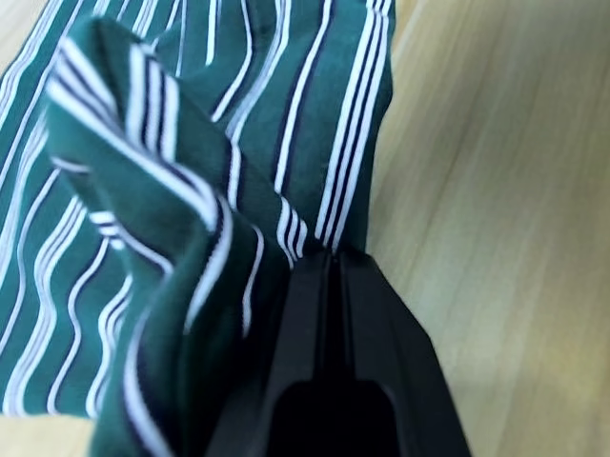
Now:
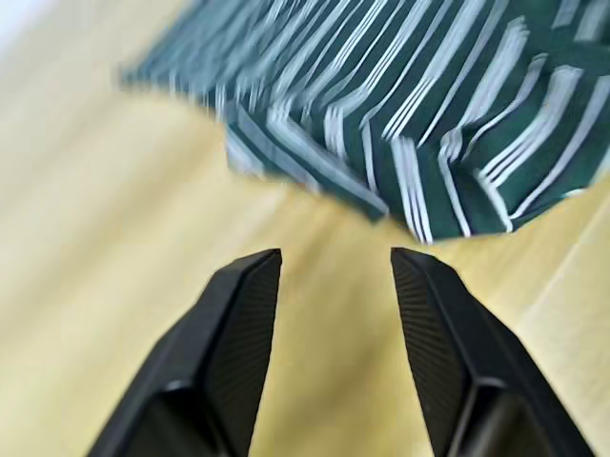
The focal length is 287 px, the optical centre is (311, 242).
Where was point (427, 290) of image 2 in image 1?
on the gripper
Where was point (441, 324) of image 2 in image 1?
on the gripper
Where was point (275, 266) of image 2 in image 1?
on the gripper
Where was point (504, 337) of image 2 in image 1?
on the gripper
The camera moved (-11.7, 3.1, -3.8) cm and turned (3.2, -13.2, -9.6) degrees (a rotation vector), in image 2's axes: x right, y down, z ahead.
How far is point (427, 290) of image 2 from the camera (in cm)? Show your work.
In image 1: it moves with the camera, so can't triangulate
Depth by eye ≈ 6.8 cm
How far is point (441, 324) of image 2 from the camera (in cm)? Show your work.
In image 1: it moves with the camera, so can't triangulate
Depth by eye ≈ 6.0 cm
